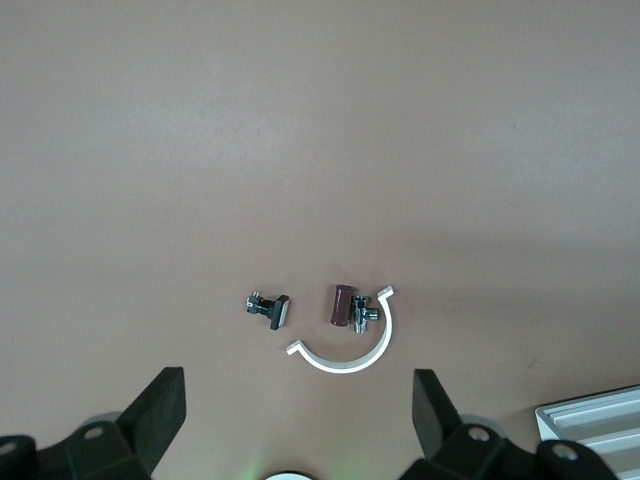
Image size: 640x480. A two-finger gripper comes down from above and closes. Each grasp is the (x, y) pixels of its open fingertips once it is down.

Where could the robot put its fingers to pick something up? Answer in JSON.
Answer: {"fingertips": [[266, 289], [274, 333]]}

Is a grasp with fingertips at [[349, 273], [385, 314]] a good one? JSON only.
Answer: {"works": false, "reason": "slips"}

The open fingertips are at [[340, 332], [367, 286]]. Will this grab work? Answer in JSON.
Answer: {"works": true}

